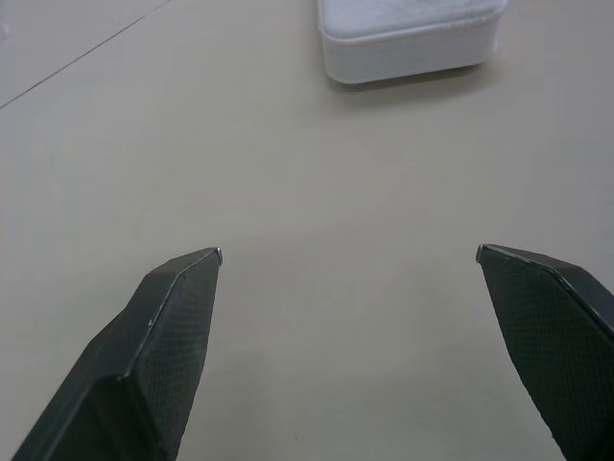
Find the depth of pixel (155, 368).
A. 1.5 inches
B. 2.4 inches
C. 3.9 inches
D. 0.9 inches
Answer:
B
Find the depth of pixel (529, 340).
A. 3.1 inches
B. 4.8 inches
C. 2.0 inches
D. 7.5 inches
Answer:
A
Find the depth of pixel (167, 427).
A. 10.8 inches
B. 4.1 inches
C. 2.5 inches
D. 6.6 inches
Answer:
C
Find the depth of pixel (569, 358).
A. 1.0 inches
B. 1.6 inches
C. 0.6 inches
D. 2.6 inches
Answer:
D
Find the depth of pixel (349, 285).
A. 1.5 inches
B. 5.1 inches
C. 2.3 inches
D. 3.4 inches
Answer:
B
